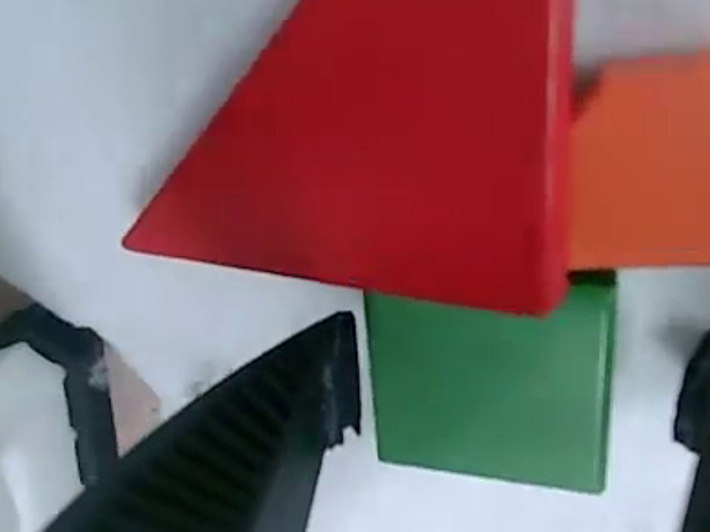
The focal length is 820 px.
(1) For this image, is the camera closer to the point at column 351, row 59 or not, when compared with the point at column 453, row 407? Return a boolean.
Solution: True
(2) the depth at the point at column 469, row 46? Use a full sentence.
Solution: The point at column 469, row 46 is at a depth of 9.8 centimetres.
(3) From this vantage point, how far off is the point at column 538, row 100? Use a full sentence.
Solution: The camera is separated from the point at column 538, row 100 by 9.7 centimetres.
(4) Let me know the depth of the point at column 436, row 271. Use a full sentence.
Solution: The camera is separated from the point at column 436, row 271 by 11.2 centimetres.
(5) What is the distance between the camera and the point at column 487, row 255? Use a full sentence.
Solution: The point at column 487, row 255 lies at roughly 10.8 centimetres from the camera.
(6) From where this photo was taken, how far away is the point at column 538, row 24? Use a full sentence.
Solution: The distance from the camera to the point at column 538, row 24 is 9.4 centimetres.
